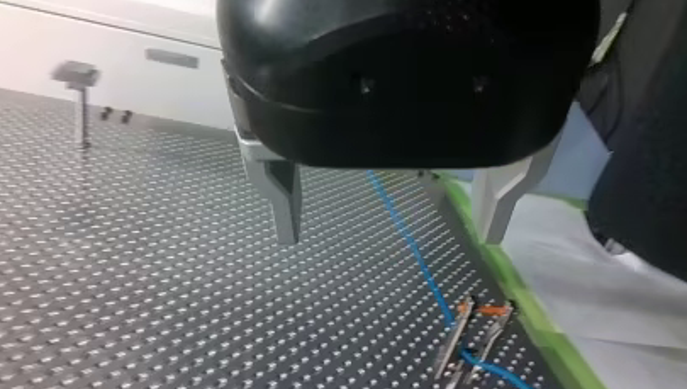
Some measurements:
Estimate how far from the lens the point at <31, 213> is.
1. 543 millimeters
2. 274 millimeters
1
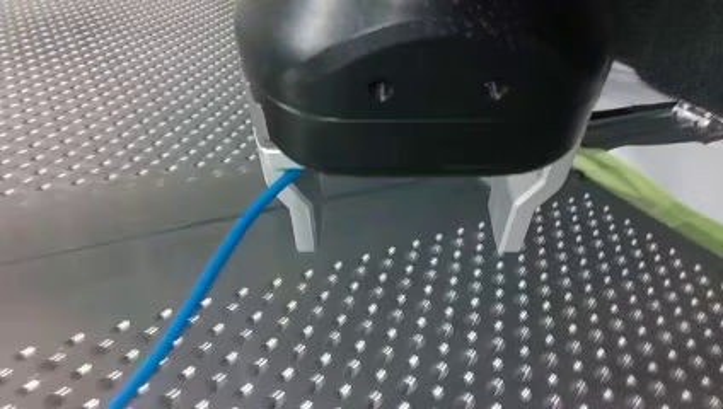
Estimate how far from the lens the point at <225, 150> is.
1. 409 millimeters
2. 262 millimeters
1
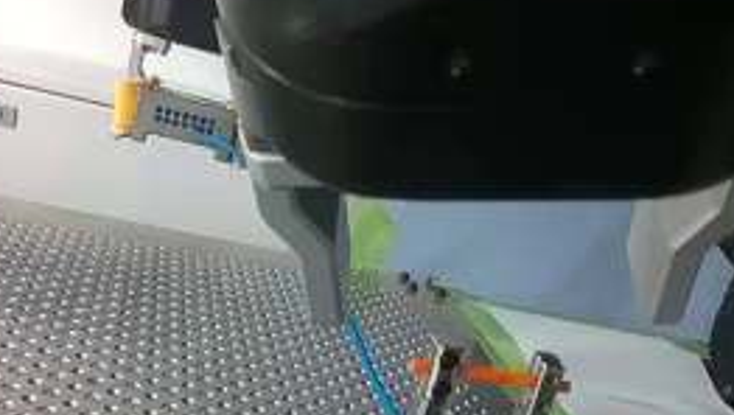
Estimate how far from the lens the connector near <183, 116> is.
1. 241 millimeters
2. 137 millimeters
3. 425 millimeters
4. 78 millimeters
3
